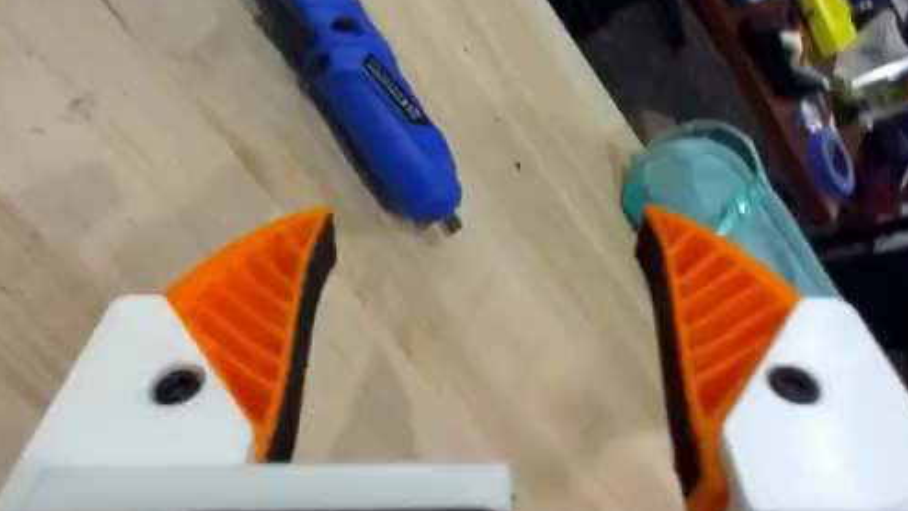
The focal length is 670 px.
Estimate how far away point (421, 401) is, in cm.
27.9
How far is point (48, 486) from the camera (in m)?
0.10
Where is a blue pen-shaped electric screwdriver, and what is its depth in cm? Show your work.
Position in the image: (333, 46)
Opposite edges: (301, 84), (380, 33)
Span in pixels = √((380 − 301)² + (84 − 33)²) = 94 px
True span ≈ 2.8 cm
Distance from the camera = focal length × true span / span in pixels = 670 × 2.8 / 94 = 20.0 cm
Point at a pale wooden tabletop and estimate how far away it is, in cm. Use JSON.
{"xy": [92, 166], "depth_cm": 15.9}
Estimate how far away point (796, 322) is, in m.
0.13
